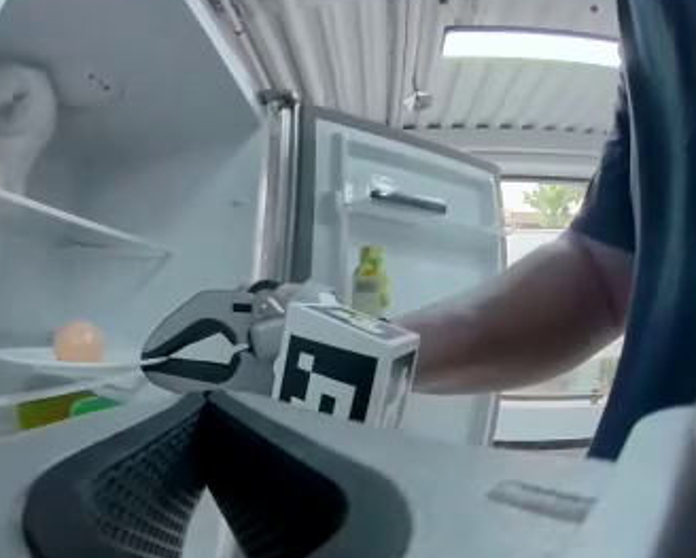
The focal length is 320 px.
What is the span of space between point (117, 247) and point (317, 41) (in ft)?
6.945

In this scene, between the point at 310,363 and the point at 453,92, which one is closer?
the point at 310,363

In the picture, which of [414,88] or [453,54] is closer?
[453,54]

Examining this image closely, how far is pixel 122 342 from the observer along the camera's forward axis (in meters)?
0.450

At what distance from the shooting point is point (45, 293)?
432 mm

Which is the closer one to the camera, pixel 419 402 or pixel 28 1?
pixel 28 1

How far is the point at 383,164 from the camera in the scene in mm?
554

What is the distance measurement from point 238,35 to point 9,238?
1.586 m

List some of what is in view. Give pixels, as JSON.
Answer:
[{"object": "plate", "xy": [47, 357]}]

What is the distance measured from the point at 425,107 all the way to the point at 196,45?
6.842 feet

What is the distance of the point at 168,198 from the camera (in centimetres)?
46.9

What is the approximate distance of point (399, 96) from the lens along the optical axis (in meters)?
2.524

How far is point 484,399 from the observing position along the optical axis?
0.633 m

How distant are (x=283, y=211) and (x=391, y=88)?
2509mm

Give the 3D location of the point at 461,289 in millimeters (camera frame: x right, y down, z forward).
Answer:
(203, 20, 609)

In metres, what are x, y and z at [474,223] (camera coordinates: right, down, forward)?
(0.245, -0.100, 0.644)

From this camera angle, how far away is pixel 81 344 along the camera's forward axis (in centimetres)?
18.7

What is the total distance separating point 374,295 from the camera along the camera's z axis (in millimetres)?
439
